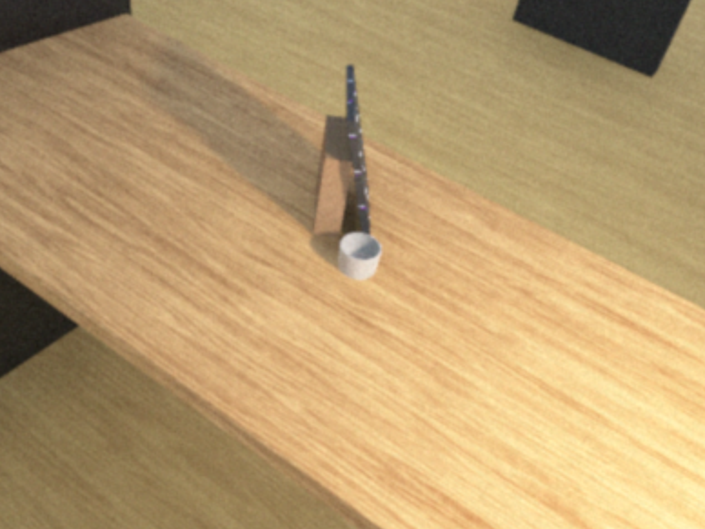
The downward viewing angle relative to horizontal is 42°.
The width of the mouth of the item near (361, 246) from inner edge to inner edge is 0.050 m.
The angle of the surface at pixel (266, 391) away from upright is 90°.
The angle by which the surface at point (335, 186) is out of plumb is 0°.
